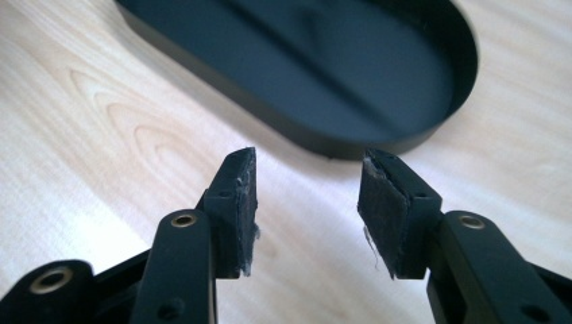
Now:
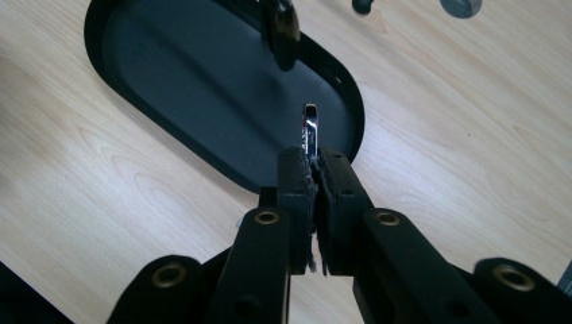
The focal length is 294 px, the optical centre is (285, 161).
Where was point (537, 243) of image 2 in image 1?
out of view
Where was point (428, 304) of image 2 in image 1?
on the gripper
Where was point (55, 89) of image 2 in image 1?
[52, 29]
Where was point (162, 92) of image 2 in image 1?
[188, 32]
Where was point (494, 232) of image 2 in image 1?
out of view
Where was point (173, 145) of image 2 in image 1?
[195, 91]
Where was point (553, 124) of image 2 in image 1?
out of view
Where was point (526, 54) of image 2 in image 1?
out of view
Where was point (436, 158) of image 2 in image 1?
out of view
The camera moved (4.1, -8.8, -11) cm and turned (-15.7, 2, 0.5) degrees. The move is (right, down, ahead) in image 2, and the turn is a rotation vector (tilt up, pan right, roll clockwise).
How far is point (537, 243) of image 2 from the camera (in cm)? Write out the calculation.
Same point in image 1: out of view, so can't triangulate
Estimated depth ~ 30.0 cm
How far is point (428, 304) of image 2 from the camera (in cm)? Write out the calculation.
Same point in image 1: it moves with the camera, so can't triangulate
Estimated depth ~ 4.8 cm
